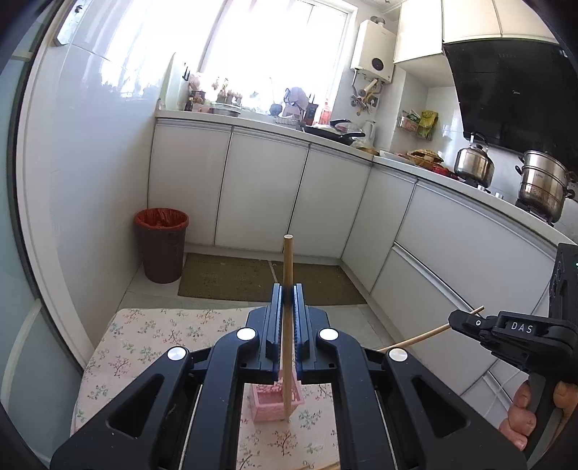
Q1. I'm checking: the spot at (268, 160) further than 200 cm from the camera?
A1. no

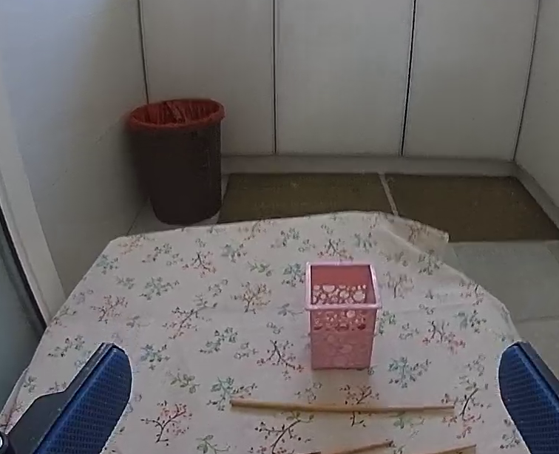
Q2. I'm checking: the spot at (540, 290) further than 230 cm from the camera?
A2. no

